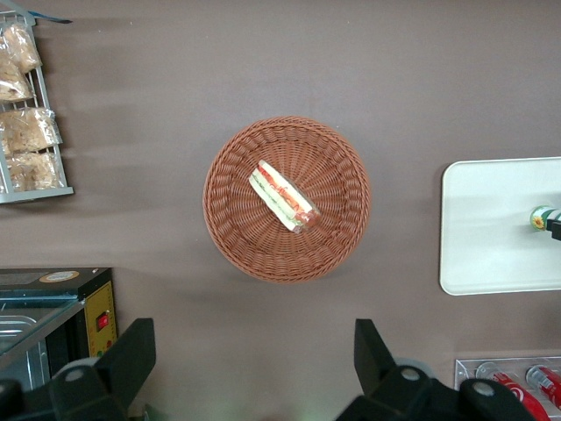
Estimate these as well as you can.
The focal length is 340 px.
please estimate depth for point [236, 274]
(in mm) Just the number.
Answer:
645
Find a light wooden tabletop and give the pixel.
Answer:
not in frame
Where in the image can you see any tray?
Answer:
[491, 228]
